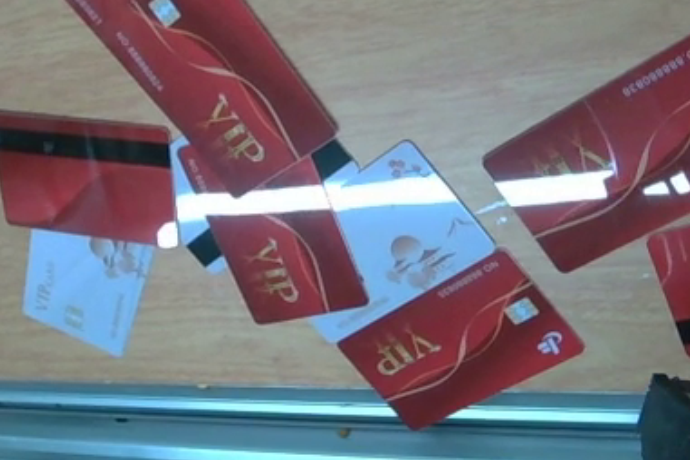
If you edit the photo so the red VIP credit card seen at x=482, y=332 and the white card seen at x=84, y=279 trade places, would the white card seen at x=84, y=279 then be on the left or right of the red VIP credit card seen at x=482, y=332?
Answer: Right.
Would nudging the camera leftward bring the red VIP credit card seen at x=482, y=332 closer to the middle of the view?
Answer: No.
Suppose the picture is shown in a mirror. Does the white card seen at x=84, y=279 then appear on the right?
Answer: Yes.
